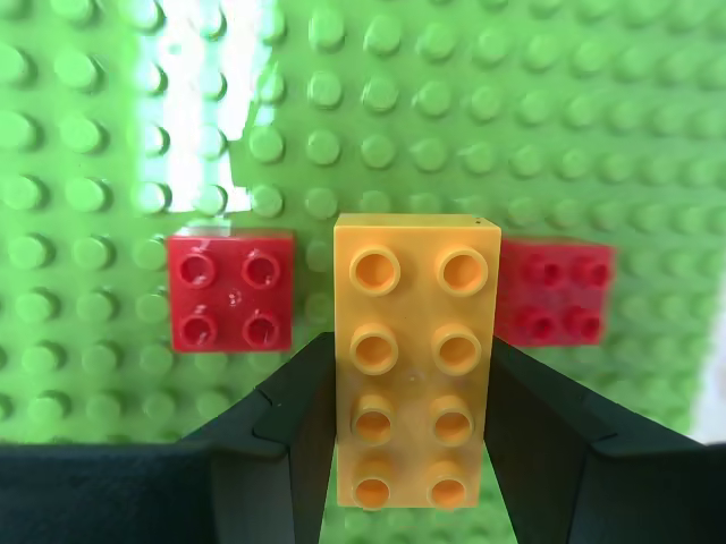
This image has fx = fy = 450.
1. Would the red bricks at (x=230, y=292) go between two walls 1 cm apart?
No
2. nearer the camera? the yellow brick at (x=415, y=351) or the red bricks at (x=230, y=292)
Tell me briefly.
Going with the yellow brick.
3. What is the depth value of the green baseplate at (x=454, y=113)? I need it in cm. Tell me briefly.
13.8 cm.
